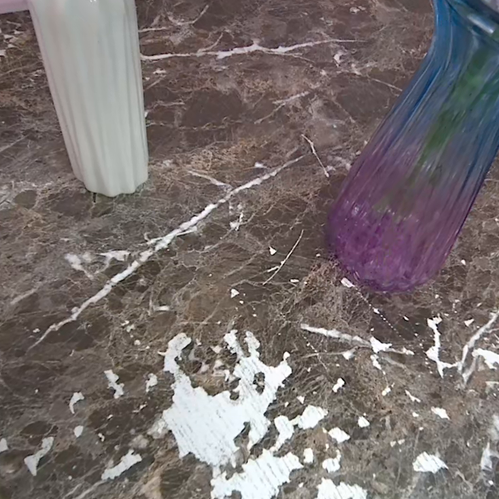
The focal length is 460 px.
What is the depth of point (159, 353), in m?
0.323
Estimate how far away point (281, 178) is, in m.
0.429
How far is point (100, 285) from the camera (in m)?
0.337
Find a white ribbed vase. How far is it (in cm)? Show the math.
Position in the image: (87, 47)
Edges: (39, 50), (138, 32)
Apparent size = √((138 − 39)² + (50 − 32)²) = 101 px
True size ≈ 5.9 cm
Depth = focal length × true size ÷ apparent size = 460 × 5.9 ÷ 101 = 26.9 cm
